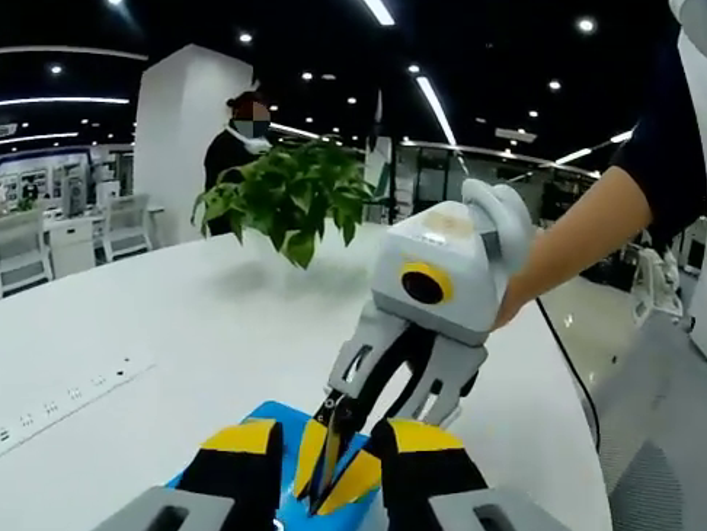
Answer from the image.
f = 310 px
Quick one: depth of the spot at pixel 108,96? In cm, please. 311.9
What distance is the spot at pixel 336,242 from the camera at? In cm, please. 121.3
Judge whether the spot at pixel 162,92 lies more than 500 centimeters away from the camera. no
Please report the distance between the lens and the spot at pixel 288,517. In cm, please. 17.3
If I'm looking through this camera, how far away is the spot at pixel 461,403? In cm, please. 33.2
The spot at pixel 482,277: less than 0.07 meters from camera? no
